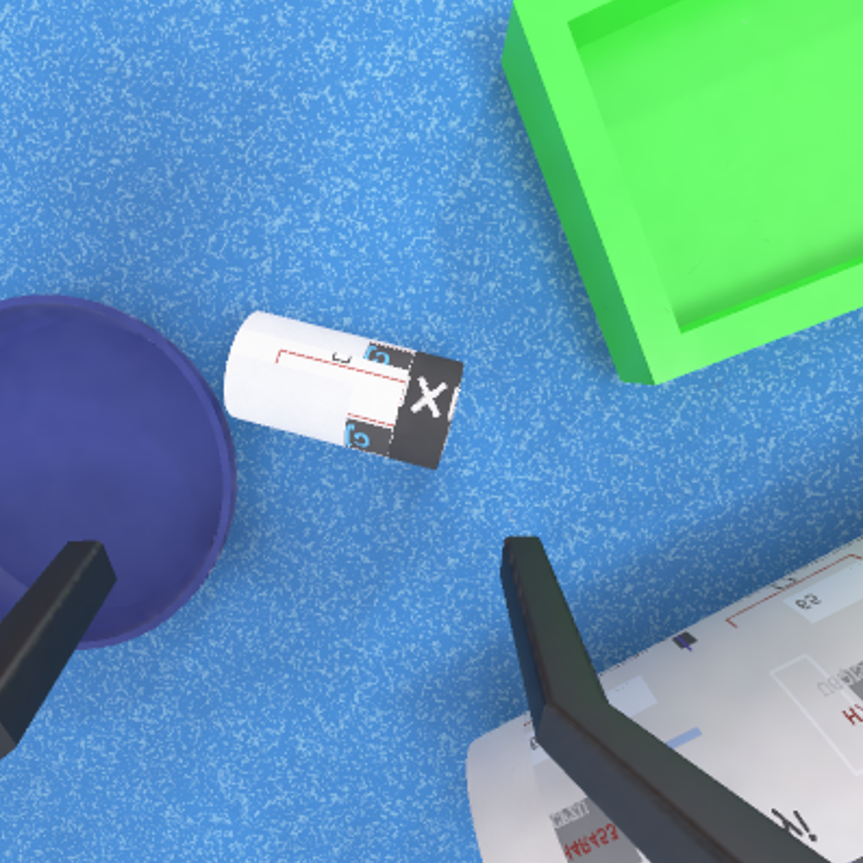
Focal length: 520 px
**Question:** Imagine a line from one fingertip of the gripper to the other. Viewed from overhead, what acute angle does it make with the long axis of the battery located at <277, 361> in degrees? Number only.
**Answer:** 15

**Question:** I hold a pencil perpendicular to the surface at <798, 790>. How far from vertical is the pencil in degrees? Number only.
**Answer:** 40

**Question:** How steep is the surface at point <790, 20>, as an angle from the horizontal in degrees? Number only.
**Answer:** 0

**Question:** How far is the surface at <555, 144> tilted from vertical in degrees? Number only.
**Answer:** 1

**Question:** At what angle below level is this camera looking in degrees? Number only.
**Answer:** 82

